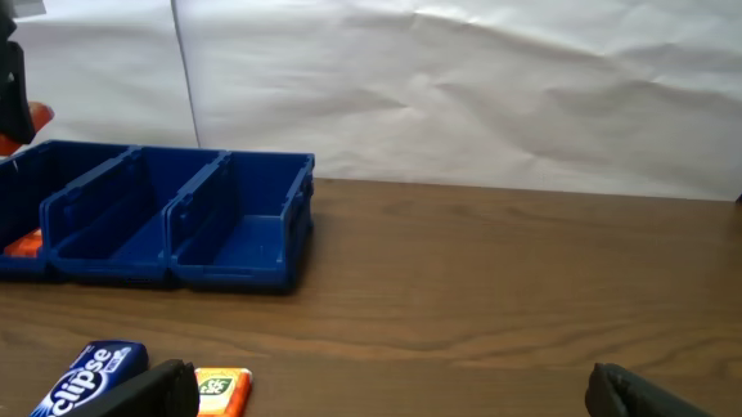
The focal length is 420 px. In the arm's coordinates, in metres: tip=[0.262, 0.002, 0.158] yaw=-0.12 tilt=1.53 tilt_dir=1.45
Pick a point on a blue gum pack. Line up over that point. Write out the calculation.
Blue gum pack: at (84, 379)
Going straight down, the gripper lands: below the picture
Offset right in the picture ≈ -0.189 m
Offset up in the picture ≈ 0.104 m
Picture right, in the arm's axes = (cos(yaw), sin(yaw)) = (cos(-0.12), sin(-0.12)) = (0.993, -0.120)
Picture up, in the arm's axes = (-sin(yaw), cos(yaw)) = (0.120, 0.993)
Move = offset right × picture right + offset up × picture up = -0.189 × (0.993, -0.120) + 0.104 × (0.120, 0.993) = (-0.175, 0.126) m
Goal = tip + move = (0.262, 0.002) + (-0.175, 0.126) = (0.087, 0.128) m
Length of the move = √((-0.175)² + 0.126²) = 0.216 m
Lined up before the move (within 0.02 m)? 0.216 ≥ 0.02, so no
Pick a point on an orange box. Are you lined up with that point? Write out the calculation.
Orange box: at (216, 391)
Going straight down, the gripper lands: below the picture
Offset right in the picture ≈ -0.109 m
Offset up in the picture ≈ 0.107 m
Picture right, in the arm's axes = (cos(yaw), sin(yaw)) = (cos(-0.12), sin(-0.12)) = (0.993, -0.120)
Picture up, in the arm's axes = (-sin(yaw), cos(yaw)) = (0.120, 0.993)
Move = offset right × picture right + offset up × picture up = -0.109 × (0.993, -0.120) + 0.107 × (0.120, 0.993) = (-0.095, 0.119) m
Goal = tip + move = (0.262, 0.002) + (-0.095, 0.119) = (0.167, 0.121) m
Length of the move = √((-0.095)² + 0.119²) = 0.152 m
Lined up (within 0.02 m)? 0.152 ≥ 0.02, so no
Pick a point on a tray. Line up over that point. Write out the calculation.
Tray: at (181, 213)
Going straight down, the gripper lands: below the picture
Offset right in the picture ≈ -0.181 m
Offset up in the picture ≈ 0.242 m
Picture right, in the arm's axes = (cos(yaw), sin(yaw)) = (cos(-0.12), sin(-0.12)) = (0.993, -0.120)
Picture up, in the arm's axes = (-sin(yaw), cos(yaw)) = (0.120, 0.993)
Move = offset right × picture right + offset up × picture up = -0.181 × (0.993, -0.120) + 0.242 × (0.120, 0.993) = (-0.151, 0.262) m
Goal = tip + move = (0.262, 0.002) + (-0.151, 0.262) = (0.111, 0.264) m
Length of the move = √((-0.151)² + 0.262²) = 0.302 m
Lined up before the move (within 0.02 m)? 0.302 ≥ 0.02, so no
